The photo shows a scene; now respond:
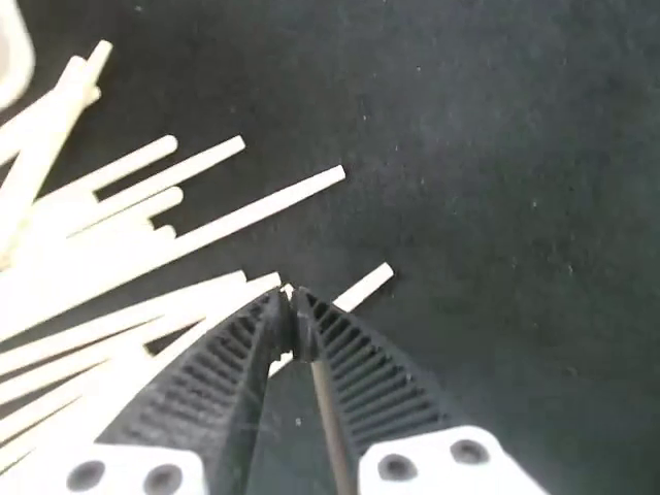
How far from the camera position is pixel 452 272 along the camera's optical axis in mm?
155

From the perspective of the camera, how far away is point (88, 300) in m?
0.165

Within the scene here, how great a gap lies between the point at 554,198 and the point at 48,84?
183mm

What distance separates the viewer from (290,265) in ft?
0.524

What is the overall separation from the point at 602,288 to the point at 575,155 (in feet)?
0.144

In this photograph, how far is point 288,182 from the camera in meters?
0.162

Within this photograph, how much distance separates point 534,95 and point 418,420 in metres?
0.120

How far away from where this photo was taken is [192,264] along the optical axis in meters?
0.163

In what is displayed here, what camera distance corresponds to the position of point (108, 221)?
0.540ft

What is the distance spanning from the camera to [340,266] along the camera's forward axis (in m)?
0.158

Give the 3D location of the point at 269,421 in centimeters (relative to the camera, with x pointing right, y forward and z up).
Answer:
(-1.8, 15.6, -6.0)

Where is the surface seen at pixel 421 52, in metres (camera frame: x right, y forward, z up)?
(0.033, 0.162, 0.065)

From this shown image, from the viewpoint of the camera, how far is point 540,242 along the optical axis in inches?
6.03

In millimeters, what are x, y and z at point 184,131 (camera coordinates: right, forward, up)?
(-50, 167, 39)

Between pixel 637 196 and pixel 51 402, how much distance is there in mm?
209

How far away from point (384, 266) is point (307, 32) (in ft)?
0.285

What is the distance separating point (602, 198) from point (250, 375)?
0.126 metres

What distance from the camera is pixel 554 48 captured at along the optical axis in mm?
157
